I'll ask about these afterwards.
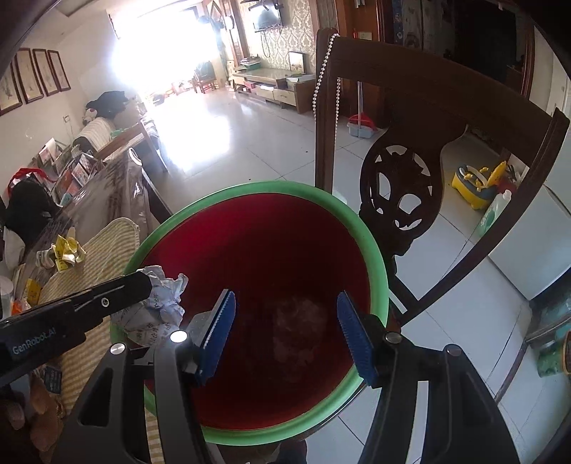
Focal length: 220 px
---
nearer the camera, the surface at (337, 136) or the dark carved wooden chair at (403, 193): the dark carved wooden chair at (403, 193)
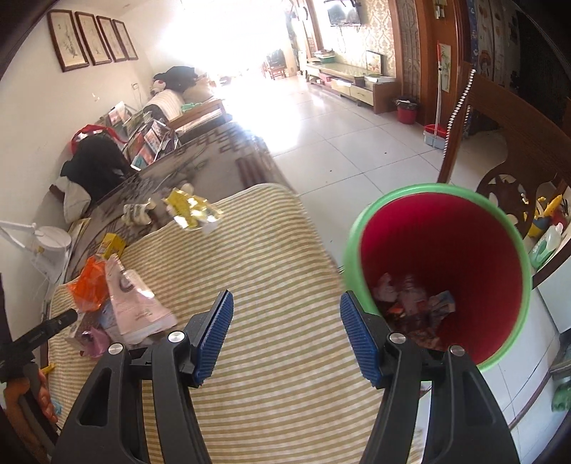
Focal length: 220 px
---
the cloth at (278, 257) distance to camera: 28.9cm
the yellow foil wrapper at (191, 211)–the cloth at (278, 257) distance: 15.9cm
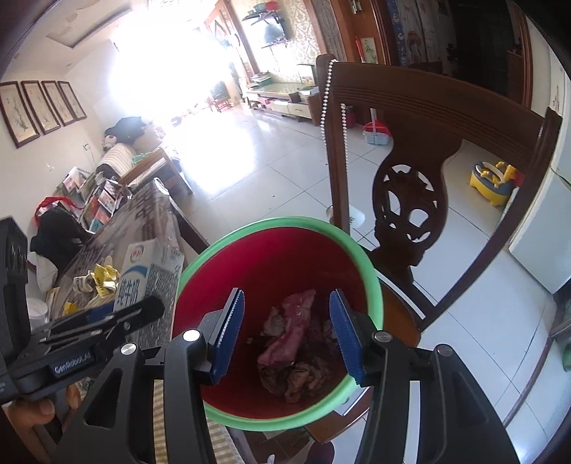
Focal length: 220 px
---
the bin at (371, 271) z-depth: 19.4cm
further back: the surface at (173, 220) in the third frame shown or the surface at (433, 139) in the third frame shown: the surface at (173, 220) in the third frame shown
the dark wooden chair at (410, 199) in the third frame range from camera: 34.2cm
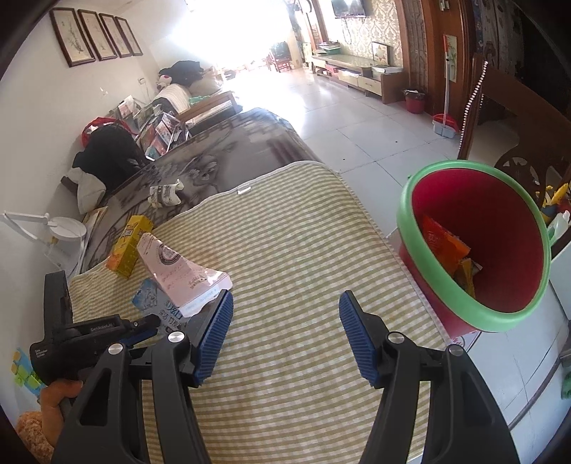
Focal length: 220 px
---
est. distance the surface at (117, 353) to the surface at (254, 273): 22.8cm
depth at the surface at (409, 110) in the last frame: 171.0cm
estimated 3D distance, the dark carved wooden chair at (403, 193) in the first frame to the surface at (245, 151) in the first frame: 171.1cm
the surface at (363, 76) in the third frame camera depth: 26.8cm
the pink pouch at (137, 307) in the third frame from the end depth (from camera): 22.6cm
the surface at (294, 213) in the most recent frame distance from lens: 32.0cm
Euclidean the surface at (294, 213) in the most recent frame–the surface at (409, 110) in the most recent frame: 229.5cm
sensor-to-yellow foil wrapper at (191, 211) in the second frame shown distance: 32.3cm
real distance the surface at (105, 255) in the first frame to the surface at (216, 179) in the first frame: 144.9cm
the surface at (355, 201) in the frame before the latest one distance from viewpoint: 135.7cm
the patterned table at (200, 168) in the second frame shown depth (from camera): 49.7cm
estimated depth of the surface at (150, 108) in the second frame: 144.7cm
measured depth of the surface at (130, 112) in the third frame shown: 242.3cm
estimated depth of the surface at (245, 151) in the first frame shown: 179.4cm
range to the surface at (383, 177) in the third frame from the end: 138.5cm
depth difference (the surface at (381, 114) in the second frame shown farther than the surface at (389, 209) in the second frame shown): 172.0cm
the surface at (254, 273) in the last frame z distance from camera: 28.3cm
